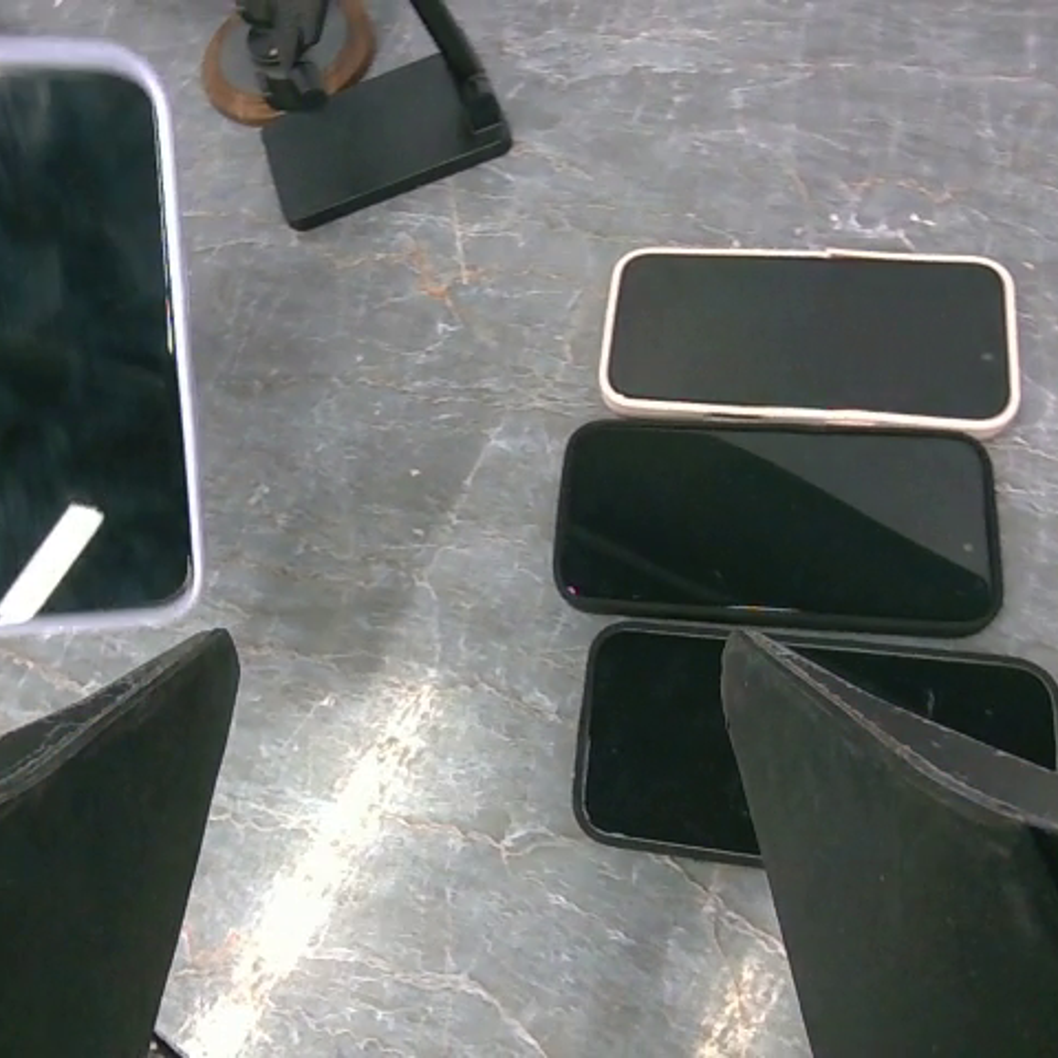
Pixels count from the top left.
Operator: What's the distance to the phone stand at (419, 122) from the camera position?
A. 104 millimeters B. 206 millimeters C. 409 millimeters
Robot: C
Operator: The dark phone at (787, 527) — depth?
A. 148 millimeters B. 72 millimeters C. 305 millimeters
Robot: C
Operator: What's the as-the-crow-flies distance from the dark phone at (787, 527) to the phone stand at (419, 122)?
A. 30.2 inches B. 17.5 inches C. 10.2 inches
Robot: C
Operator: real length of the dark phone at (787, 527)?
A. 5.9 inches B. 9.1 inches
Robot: A
